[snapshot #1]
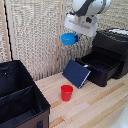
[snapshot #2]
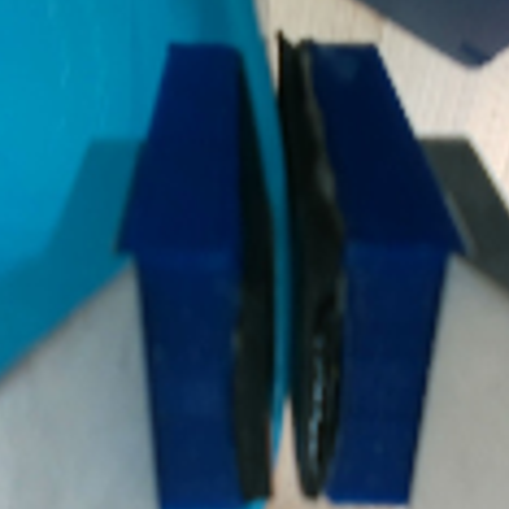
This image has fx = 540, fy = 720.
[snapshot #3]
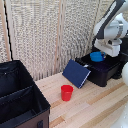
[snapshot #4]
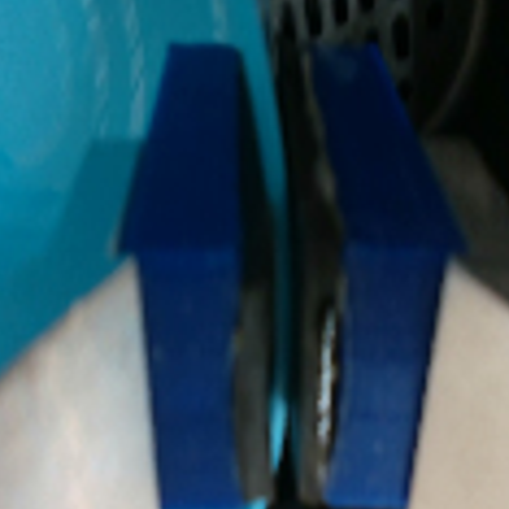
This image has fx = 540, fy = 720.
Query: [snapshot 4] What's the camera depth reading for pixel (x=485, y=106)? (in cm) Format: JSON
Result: {"estimate_cm": 21.8}
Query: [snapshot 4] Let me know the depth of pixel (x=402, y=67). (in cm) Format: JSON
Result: {"estimate_cm": 21.3}
